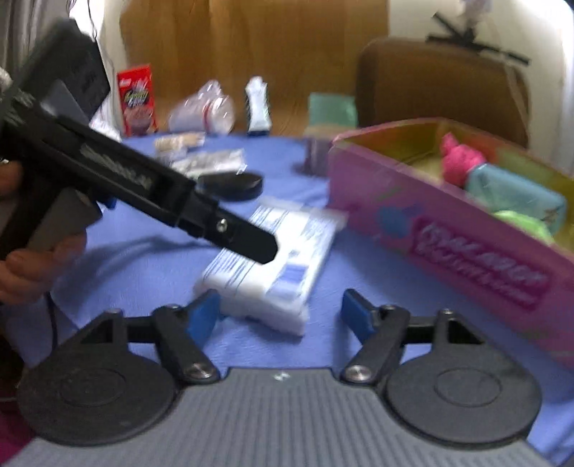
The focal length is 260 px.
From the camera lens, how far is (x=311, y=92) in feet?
1.717

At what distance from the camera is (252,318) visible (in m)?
0.154

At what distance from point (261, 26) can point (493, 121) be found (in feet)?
1.715

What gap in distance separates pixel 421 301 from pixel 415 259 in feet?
0.140

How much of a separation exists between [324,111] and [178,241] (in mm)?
347

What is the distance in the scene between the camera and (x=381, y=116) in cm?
45.7

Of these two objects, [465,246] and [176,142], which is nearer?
[465,246]

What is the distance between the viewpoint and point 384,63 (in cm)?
40.6

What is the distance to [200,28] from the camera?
517 millimetres

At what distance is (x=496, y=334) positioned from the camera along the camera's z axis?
13.0 cm

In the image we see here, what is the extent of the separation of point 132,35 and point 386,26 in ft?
2.398

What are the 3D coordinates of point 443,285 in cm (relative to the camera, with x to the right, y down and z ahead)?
(12.6, 4.2, 17.5)

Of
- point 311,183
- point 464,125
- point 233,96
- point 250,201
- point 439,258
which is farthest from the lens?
point 233,96

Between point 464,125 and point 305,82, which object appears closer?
point 464,125

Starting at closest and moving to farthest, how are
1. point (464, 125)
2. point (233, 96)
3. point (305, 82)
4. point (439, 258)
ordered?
point (439, 258), point (464, 125), point (305, 82), point (233, 96)

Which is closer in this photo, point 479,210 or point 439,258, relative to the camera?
point 479,210

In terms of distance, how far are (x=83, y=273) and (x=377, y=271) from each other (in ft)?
0.820

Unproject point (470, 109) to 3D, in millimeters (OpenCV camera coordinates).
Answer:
(356, -226, 367)

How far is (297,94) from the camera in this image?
1.760 ft

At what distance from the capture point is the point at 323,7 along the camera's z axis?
399 millimetres

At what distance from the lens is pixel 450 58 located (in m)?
0.341

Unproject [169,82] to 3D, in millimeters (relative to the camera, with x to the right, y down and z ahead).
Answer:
(-317, -428, 641)

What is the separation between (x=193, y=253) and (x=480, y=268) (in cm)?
22.3
